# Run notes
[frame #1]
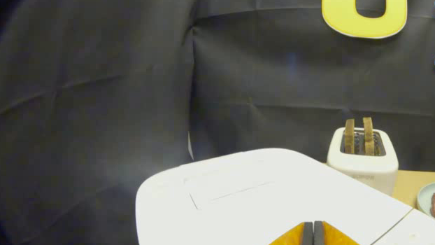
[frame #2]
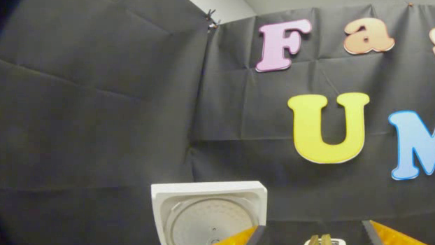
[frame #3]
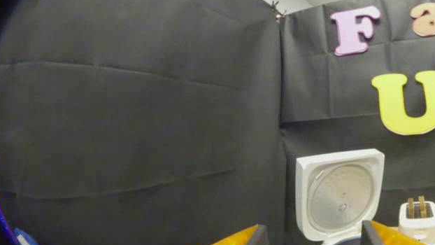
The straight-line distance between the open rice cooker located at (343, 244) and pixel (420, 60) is 1.013 meters.
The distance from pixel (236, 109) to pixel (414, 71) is 0.922 meters.
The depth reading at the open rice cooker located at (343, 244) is 0.457 meters.
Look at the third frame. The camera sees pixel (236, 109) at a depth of 1.107 meters.
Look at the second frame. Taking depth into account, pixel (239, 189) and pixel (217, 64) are 1.067 meters apart.
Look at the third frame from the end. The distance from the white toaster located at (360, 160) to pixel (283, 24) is 0.627 meters.
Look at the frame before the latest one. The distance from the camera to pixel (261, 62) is 1.186 meters.
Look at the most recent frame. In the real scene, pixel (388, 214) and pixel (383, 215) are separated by 0.031 meters, point to point.
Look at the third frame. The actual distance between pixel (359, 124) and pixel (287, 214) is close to 0.727 meters.
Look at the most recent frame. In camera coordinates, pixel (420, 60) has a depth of 0.701 meters.
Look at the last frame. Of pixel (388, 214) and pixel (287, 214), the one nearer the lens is pixel (388, 214).
